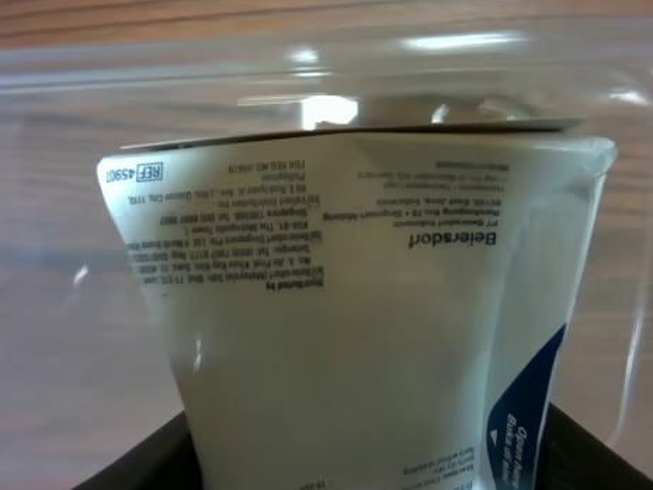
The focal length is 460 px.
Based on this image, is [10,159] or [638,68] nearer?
[638,68]

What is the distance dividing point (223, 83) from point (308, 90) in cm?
3.6

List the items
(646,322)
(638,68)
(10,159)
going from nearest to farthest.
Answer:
(638,68)
(646,322)
(10,159)

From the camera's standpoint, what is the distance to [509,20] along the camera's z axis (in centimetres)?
17.2

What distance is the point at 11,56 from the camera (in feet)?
0.676

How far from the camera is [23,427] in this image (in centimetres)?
24.9

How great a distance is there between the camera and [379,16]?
179 millimetres

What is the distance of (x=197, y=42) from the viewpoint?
193 mm

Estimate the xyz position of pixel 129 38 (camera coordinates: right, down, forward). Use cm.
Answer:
(-8.2, -8.6, 19.7)

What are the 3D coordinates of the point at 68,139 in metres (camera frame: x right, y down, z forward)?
(-0.113, -0.046, 0.210)

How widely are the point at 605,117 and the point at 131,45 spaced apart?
198 mm

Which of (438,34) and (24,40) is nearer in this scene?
(438,34)

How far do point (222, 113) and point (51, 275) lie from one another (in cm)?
11.5

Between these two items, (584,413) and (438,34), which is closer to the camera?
(438,34)

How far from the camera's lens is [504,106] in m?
0.179

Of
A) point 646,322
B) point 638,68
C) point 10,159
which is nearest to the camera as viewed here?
point 638,68

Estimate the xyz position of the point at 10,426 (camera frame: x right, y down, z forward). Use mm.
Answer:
(-163, 94, 250)

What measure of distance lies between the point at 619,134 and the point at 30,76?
250mm

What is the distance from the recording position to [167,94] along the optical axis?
0.199m

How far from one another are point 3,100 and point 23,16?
0.037m

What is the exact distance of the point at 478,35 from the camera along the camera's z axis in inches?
6.88

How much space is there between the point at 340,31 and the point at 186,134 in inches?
3.08

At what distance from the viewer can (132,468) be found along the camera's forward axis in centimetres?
6.5
